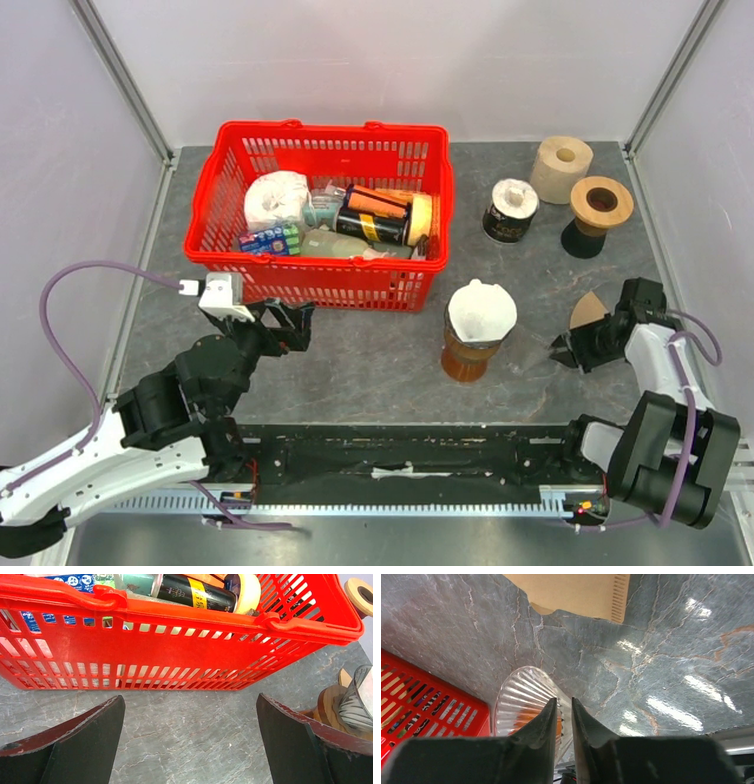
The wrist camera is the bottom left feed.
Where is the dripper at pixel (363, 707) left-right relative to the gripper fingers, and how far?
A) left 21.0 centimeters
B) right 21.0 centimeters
B) right 21.0 centimeters
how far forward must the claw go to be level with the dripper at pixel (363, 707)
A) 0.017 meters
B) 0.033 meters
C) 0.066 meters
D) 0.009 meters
C) 0.066 meters
